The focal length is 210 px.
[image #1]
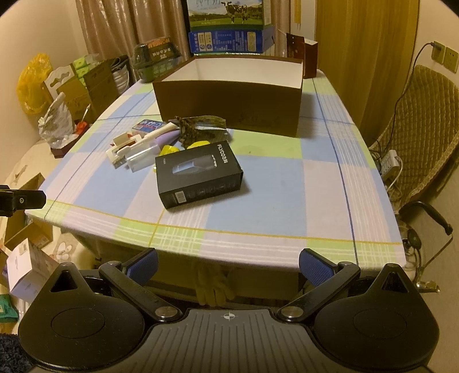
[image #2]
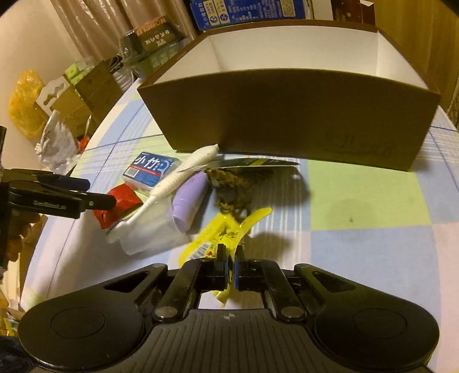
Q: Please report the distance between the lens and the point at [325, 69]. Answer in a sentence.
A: The distance between the lens and the point at [325, 69] is 331 millimetres.
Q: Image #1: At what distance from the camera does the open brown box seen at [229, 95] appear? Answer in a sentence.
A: The scene depth at the open brown box seen at [229, 95] is 408 millimetres.
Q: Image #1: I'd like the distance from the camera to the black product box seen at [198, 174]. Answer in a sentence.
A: In camera coordinates, the black product box seen at [198, 174] has a depth of 318 millimetres.
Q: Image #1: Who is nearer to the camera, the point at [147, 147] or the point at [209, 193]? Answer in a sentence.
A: When the point at [147, 147] and the point at [209, 193] are compared by distance to the camera, the closer is the point at [209, 193].
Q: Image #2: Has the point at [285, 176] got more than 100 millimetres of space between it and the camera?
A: Yes
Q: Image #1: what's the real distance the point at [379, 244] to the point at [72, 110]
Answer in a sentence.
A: The direct distance between the point at [379, 244] and the point at [72, 110] works out to 1588 millimetres.
